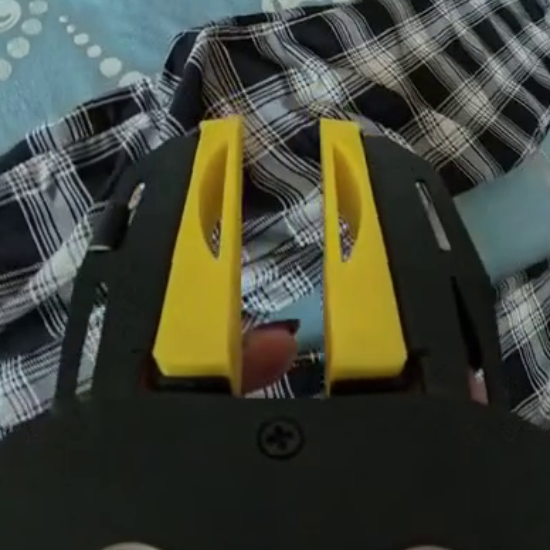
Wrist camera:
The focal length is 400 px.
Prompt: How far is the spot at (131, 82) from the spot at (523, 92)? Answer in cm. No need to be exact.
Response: Around 44 centimetres.

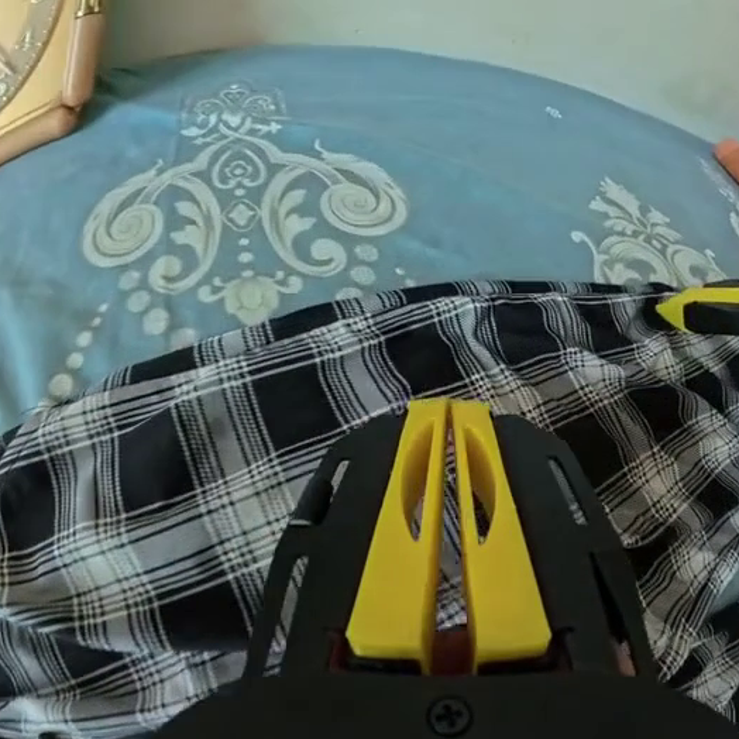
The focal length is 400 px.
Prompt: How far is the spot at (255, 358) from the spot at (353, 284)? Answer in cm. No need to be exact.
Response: Around 9 centimetres.

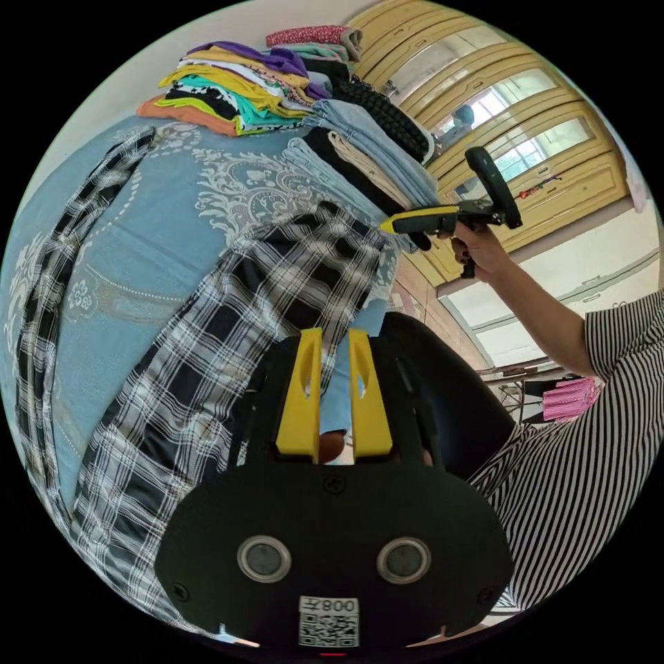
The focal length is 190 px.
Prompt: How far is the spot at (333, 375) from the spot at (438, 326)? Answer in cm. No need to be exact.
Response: Around 172 centimetres.

